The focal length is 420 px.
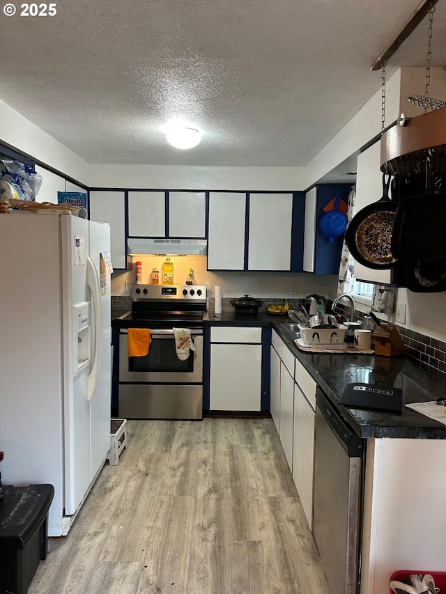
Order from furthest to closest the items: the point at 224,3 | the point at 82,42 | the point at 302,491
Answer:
the point at 302,491, the point at 82,42, the point at 224,3

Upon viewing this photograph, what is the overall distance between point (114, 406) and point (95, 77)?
9.00 feet

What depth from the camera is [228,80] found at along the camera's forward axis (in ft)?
7.03

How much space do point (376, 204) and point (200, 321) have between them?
2155mm

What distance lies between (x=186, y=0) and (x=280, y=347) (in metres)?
2.41

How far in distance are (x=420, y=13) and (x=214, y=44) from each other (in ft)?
2.64

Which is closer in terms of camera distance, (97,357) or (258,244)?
(97,357)

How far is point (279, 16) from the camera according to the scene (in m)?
1.58

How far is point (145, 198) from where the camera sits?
13.5 ft

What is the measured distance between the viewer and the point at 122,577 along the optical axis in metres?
1.90

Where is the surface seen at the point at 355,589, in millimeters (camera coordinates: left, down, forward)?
(-476, 1055, 1503)

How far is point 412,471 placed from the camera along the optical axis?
142 centimetres

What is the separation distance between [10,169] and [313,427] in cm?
224

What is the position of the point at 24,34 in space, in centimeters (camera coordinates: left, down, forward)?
(82, -109, 173)

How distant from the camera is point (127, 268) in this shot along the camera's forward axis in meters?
4.19

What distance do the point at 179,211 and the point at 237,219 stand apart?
0.59 meters

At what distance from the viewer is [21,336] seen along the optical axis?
2076 mm

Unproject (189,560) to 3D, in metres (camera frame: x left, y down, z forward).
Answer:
(0.16, 1.28, 2.02)

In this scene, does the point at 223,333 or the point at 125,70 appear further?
the point at 223,333

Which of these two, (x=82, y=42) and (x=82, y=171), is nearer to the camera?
(x=82, y=42)

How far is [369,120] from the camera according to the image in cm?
236

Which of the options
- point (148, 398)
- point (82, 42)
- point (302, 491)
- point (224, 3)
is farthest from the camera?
point (148, 398)

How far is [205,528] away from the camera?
2.27 m
